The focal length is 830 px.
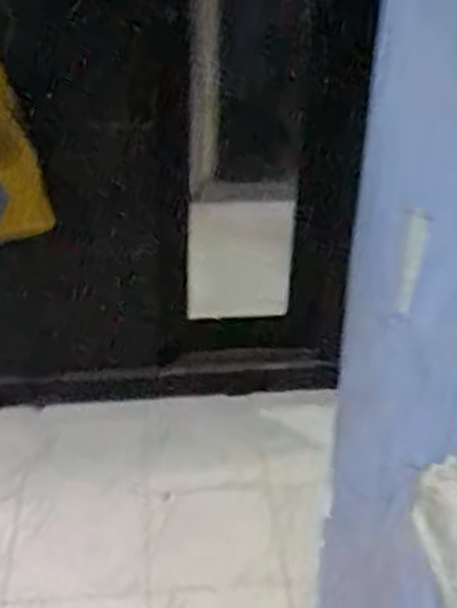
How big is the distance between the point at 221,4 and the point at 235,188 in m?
0.506

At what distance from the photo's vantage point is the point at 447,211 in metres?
0.554

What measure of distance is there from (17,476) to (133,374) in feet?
1.385

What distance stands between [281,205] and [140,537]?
0.892 meters

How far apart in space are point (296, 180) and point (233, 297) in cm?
35.5

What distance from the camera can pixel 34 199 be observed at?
1.784m

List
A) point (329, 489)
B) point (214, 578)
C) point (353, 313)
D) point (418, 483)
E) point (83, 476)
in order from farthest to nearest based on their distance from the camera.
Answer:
point (83, 476) → point (214, 578) → point (329, 489) → point (353, 313) → point (418, 483)

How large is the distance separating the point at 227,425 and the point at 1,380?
1.968 feet

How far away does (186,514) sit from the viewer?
1889mm

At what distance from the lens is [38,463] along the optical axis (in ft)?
6.486

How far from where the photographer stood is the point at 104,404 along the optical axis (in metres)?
2.142

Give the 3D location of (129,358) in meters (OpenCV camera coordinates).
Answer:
(-0.266, 0.150, 2.257)

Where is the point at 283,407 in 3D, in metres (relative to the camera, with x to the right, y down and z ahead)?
(0.142, 0.266, 2.121)

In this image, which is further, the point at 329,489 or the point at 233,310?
the point at 233,310

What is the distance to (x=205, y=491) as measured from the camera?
1.926 m

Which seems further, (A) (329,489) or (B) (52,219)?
(B) (52,219)

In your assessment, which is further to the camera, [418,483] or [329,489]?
[329,489]

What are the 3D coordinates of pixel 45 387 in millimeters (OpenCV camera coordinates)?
(-476, 218, 2172)

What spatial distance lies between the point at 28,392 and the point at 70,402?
0.117 m

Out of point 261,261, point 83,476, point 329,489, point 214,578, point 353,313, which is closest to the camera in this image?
point 353,313

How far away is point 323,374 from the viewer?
2120 mm

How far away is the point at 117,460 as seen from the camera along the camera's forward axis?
6.528ft

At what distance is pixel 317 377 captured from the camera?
6.984ft
